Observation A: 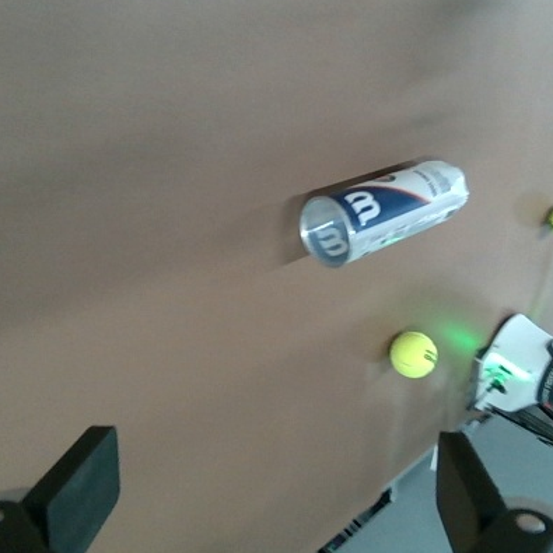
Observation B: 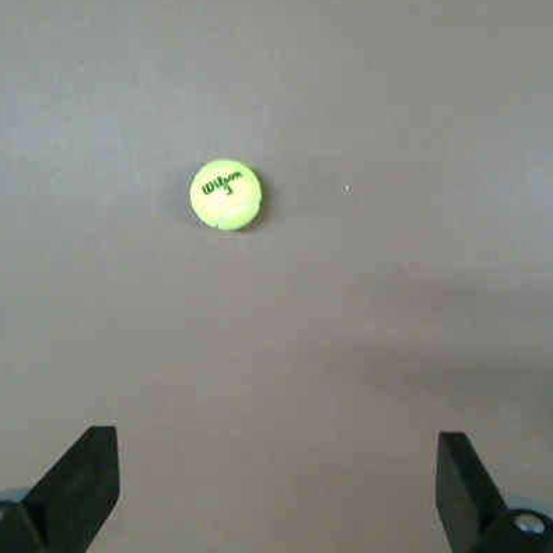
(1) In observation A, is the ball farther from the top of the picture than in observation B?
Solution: Yes
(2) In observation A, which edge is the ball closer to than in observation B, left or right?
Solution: Right
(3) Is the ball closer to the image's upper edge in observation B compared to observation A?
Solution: Yes
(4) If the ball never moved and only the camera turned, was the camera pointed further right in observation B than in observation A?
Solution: Yes
